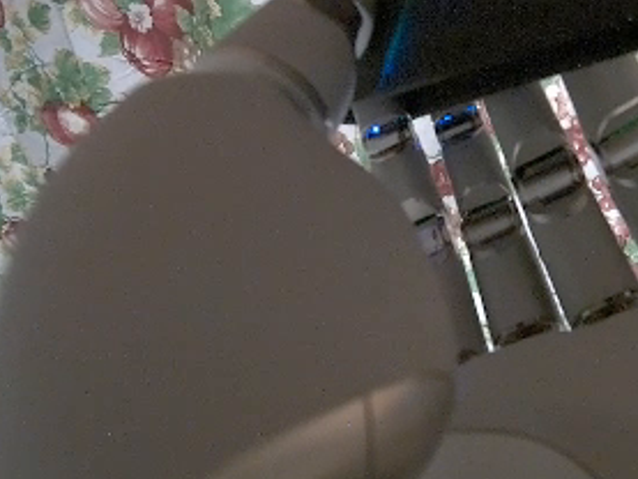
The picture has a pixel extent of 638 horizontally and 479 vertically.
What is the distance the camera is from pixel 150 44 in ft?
2.353

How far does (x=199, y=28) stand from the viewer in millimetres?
669

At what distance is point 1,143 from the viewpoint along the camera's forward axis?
86.4 centimetres

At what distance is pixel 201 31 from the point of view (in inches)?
26.24

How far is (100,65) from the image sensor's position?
2.435ft

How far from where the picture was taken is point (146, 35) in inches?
28.10

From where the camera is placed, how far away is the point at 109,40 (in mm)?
726
